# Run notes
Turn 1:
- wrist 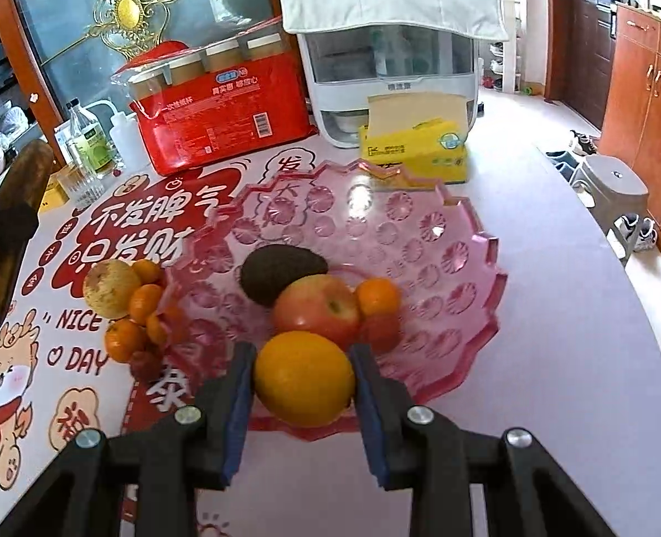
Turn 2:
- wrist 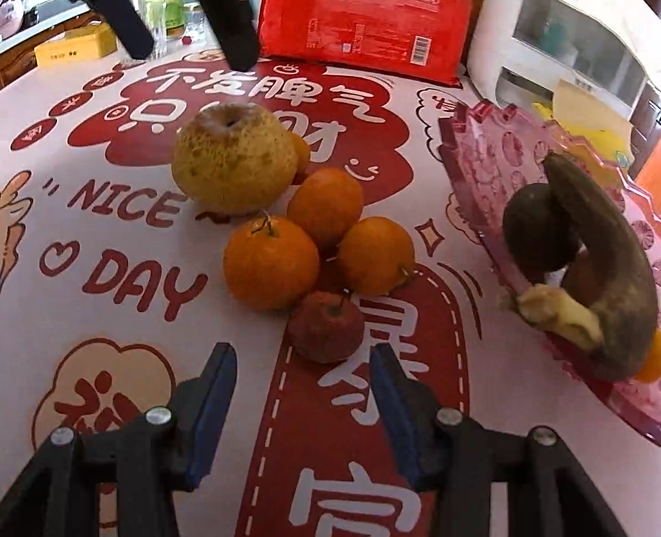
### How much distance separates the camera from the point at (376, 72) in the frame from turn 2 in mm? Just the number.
409

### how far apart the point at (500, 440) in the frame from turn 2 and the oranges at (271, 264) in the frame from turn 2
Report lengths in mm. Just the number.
110

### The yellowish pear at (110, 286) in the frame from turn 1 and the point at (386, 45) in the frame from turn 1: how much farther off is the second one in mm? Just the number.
84

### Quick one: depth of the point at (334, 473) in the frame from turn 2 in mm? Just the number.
122

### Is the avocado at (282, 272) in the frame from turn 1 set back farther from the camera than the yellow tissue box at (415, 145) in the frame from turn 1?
No.

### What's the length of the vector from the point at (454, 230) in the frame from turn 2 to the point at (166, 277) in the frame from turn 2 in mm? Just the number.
187

